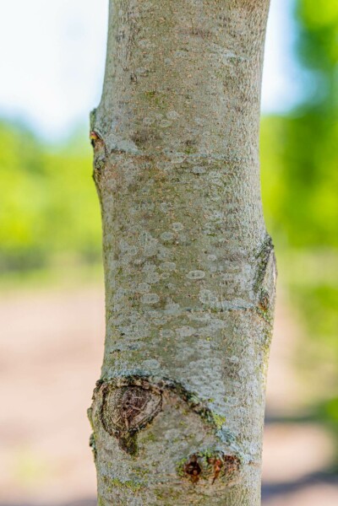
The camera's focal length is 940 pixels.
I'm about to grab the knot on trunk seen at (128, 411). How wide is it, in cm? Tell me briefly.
That'd be about 3.5 centimetres.

